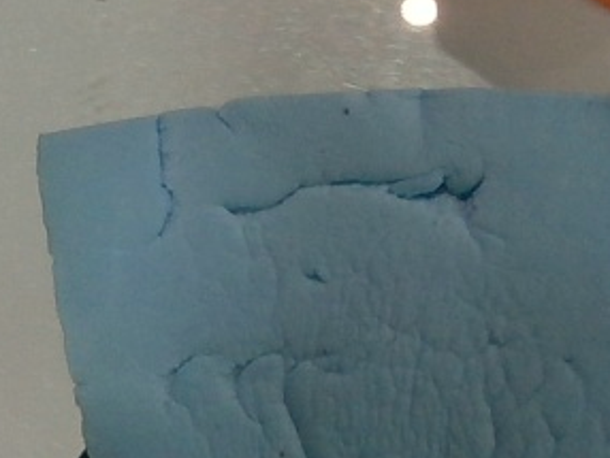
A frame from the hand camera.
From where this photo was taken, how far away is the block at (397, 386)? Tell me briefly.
About 7.4 cm.

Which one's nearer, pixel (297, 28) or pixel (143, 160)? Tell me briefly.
pixel (143, 160)

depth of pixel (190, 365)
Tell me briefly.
Maybe 7.5 cm.

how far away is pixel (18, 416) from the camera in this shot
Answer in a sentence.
It's about 20.8 cm away.

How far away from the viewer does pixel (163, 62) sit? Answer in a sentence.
It's about 22.6 cm away.

